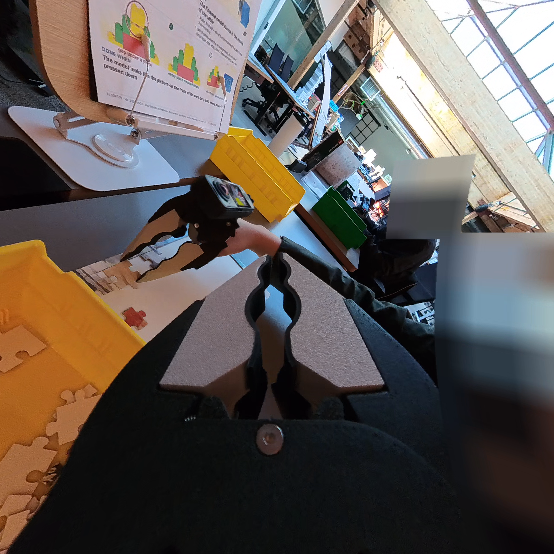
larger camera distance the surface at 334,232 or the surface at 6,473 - The surface at 334,232.
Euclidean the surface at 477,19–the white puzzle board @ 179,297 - 7391 millimetres.
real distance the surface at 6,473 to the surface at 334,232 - 1108 millimetres.
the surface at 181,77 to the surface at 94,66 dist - 131 millimetres.
